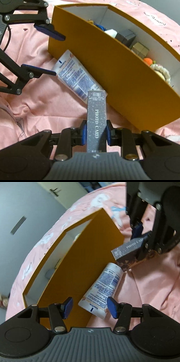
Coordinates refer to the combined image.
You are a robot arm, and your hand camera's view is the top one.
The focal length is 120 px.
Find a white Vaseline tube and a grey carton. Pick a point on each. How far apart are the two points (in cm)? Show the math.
White Vaseline tube: pixel (74, 76), depth ≈ 20.4 cm
Grey carton: pixel (96, 121), depth ≈ 12.9 cm
Offset in the image plane ≈ 7.2 cm
Depth offset = 20.4 - 12.9 = 7.5 cm
Total distance = sqrt(offset in the image plane^2 + depth offset^2) = sqrt(7.2^2 + 7.5^2) = 10.4 cm
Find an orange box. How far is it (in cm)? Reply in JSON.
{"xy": [114, 76], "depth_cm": 18.7}
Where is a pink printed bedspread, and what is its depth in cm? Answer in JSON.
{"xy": [154, 25], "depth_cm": 57.7}
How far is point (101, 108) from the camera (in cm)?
13.9
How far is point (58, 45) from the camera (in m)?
0.224
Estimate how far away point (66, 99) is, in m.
0.232
